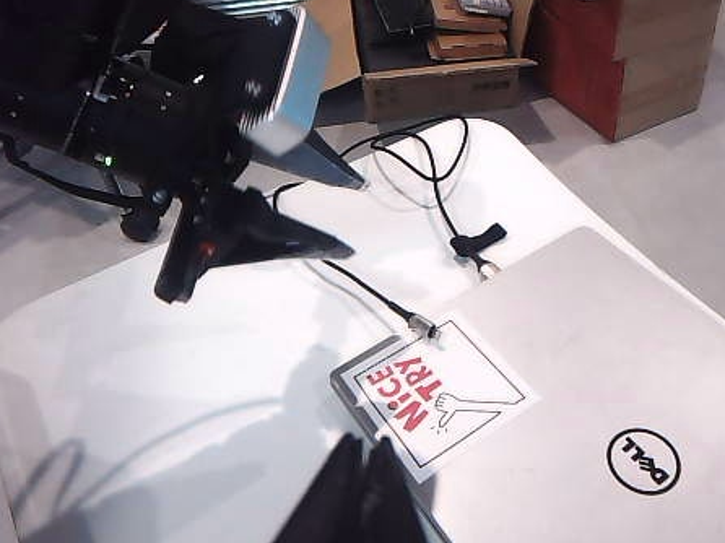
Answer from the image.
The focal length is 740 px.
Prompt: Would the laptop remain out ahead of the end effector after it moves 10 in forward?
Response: no

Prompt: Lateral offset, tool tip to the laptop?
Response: From here, 5.3 in right.

